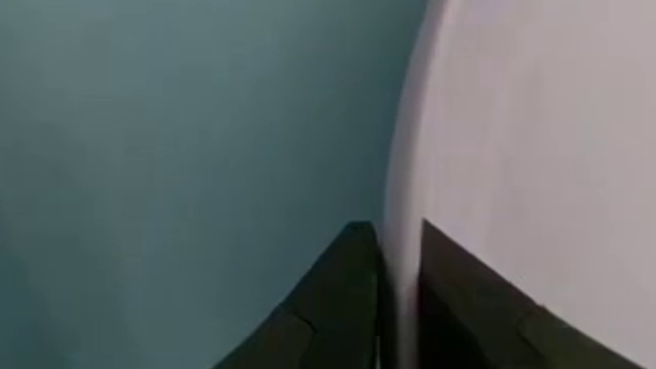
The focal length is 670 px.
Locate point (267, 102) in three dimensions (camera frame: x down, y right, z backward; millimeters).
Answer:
(-16, -12, -126)

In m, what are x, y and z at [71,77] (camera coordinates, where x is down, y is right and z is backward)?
(-0.019, -0.045, -0.114)

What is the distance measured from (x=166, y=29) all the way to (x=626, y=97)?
9.2 centimetres

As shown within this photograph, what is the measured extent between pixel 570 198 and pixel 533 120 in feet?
0.06

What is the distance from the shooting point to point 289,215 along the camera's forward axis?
0.423 feet

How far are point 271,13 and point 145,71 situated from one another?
0.086 feet

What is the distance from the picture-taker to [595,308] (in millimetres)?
138

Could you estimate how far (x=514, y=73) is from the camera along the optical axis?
0.405 feet

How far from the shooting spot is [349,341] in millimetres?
68

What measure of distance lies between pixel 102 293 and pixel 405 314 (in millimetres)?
57

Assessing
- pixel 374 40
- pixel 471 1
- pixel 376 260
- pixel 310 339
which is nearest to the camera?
pixel 310 339

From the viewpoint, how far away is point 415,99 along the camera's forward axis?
0.310 ft

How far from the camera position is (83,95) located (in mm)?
115

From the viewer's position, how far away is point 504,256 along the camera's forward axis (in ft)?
0.42

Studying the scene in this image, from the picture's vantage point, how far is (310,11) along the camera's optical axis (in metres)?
0.13

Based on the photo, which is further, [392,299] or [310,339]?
[392,299]

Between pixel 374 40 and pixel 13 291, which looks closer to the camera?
pixel 13 291

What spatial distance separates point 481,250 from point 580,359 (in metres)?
0.06

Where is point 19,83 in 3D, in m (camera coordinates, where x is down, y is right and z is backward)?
(-0.017, -0.053, -0.112)

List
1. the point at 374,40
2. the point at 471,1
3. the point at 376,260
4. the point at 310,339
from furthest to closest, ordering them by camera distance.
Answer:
the point at 374,40
the point at 471,1
the point at 376,260
the point at 310,339

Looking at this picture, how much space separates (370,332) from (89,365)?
68 mm

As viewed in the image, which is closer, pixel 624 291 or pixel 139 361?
pixel 139 361

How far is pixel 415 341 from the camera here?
0.285 feet
